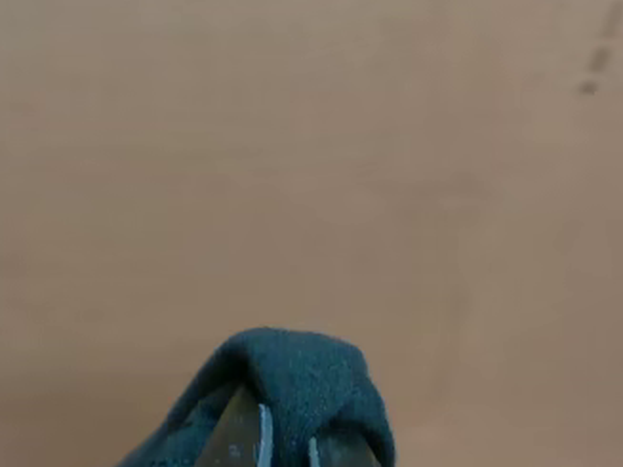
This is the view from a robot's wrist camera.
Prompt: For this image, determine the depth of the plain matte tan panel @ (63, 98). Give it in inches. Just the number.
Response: 15.0

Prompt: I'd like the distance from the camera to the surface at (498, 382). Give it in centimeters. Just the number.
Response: 68.8

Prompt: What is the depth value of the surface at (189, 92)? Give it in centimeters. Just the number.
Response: 40.5

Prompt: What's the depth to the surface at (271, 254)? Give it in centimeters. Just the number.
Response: 50.2

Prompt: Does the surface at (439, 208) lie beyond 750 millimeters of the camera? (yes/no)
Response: no

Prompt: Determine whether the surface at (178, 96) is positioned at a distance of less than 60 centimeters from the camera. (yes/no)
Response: yes

